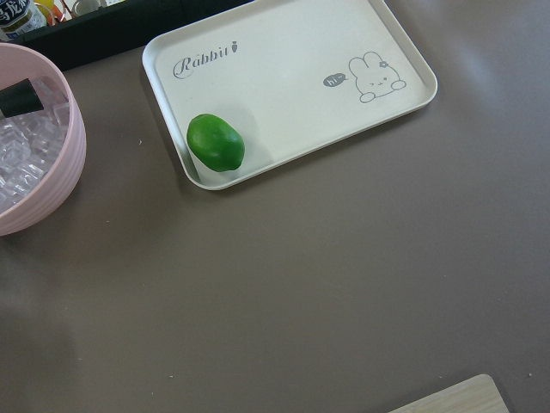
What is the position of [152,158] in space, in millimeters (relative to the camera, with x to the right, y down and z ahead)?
(-139, -57, 452)

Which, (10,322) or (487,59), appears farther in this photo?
(487,59)

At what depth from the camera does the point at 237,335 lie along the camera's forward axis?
384mm

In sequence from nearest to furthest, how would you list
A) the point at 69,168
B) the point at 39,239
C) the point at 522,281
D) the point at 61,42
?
the point at 69,168, the point at 522,281, the point at 39,239, the point at 61,42

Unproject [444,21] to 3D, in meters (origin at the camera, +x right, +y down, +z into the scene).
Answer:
(0.214, -0.237, 0.503)

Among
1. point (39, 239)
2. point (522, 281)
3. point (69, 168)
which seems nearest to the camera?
point (69, 168)

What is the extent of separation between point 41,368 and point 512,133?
54.7 cm

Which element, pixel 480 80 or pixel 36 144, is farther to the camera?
pixel 480 80

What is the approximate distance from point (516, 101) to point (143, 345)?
0.485m

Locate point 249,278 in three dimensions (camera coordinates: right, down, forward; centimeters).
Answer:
(-2.6, 7.0, 40.2)

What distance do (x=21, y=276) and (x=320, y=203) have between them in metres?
0.320

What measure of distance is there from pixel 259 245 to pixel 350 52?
10.43 inches

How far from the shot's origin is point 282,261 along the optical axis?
16.03 inches

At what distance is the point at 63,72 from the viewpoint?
0.498 meters

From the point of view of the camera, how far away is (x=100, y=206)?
0.435 metres

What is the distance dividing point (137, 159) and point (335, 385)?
0.315 m

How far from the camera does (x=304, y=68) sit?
0.484 meters

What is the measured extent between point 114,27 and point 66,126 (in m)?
0.162

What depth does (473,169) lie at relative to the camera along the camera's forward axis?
0.433m

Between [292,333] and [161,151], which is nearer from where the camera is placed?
[292,333]

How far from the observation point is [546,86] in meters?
0.465

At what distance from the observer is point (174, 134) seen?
17.81 inches

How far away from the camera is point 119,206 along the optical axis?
433mm
